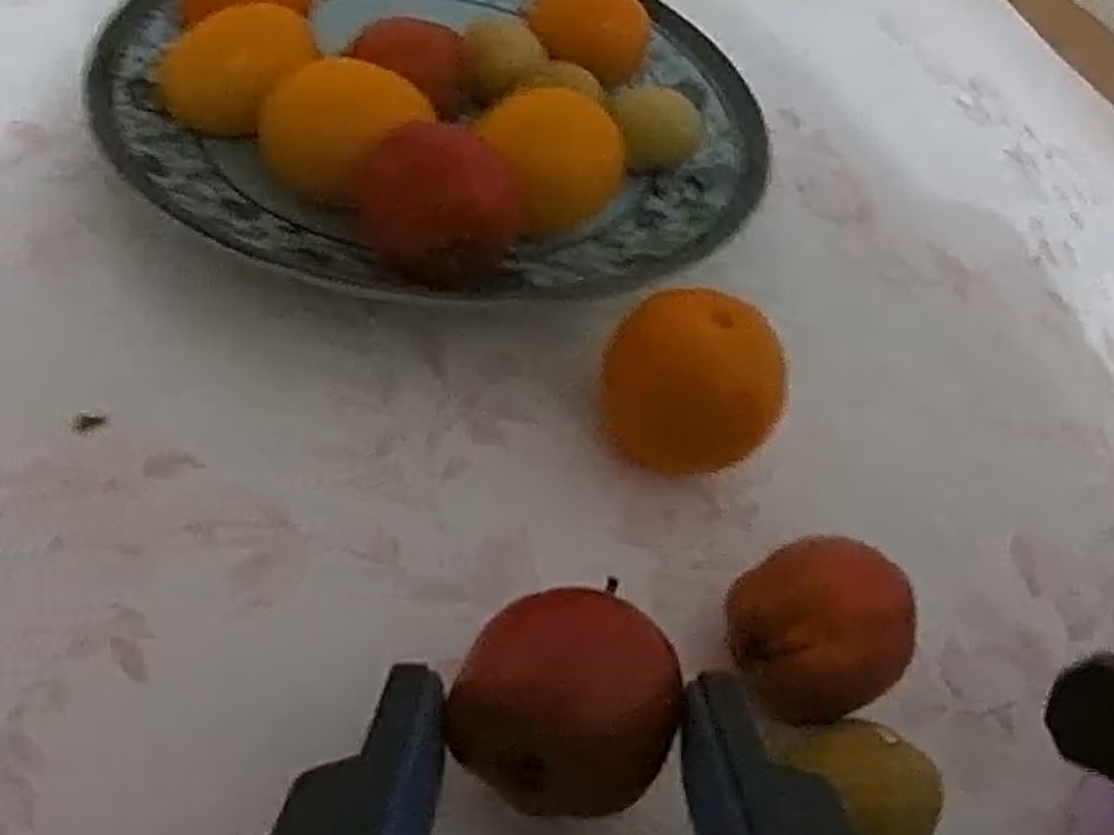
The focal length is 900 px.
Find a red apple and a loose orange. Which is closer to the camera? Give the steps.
Red apple: at (564, 700), depth ≈ 11.0 cm
Loose orange: at (692, 376), depth ≈ 15.7 cm
Depths: 11.0 < 15.7
Closer to the camera: red apple
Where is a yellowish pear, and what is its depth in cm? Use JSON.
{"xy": [872, 774], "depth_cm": 12.7}
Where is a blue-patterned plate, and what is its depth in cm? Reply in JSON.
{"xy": [708, 195], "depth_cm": 21.3}
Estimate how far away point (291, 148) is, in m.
0.169
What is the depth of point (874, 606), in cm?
13.8
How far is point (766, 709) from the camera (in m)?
0.144
